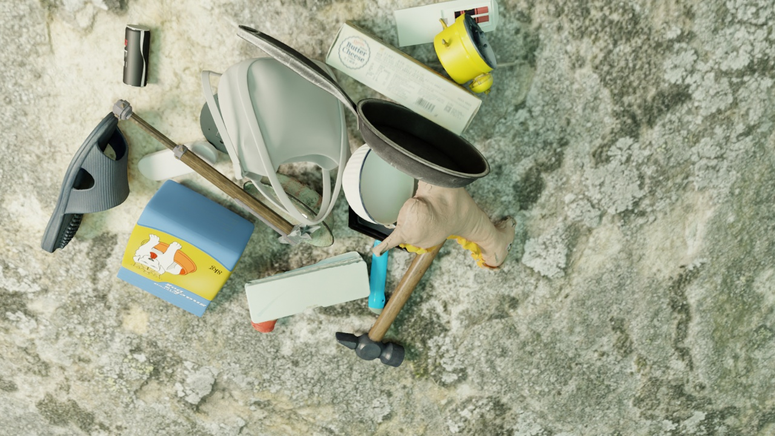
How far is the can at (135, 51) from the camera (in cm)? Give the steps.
Edge pixels: (138, 25), (134, 86)
Physical size across the line of sight ≈ 8.5 cm
Size in the image = sqrt((138 - 134)^2 + (86 - 25)^2) = 61 px
Focal length ≈ 560 px
Depth = focal length * physical size / size in the image = 560 * 8.5 / 61 = 78.0 cm
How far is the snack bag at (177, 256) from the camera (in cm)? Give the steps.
Edge pixels: (209, 198), (158, 297)
Physical size across the line of sight ≈ 17.6 cm
Size in the image = sqrt((209 - 158)^2 + (297 - 198)^2) = 111 px
Depth = focal length * physical size / size in the image = 560 * 17.6 / 111 = 88.8 cm
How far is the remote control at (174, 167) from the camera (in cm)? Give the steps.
Edge pixels: (139, 171), (217, 150)
Physical size across the line of sight ≈ 12.1 cm
Size in the image = sqrt((217 - 139)^2 + (171 - 150)^2) = 81 px
Depth = focal length * physical size / size in the image = 560 * 12.1 / 81 = 83.7 cm
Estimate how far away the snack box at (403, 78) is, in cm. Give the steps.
Edge pixels: (333, 39), (472, 119)
Physical size across the line of sight ≈ 21.9 cm
Size in the image = sqrt((472 - 333)^2 + (119 - 39)^2) = 160 px
Depth = focal length * physical size / size in the image = 560 * 21.9 / 160 = 76.7 cm
